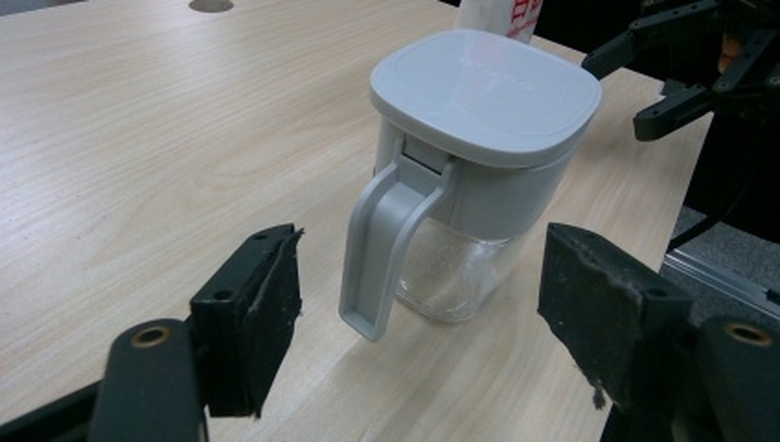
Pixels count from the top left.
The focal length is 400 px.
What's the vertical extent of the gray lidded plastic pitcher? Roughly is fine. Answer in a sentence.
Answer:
The gray lidded plastic pitcher rises 11 cm from the table.
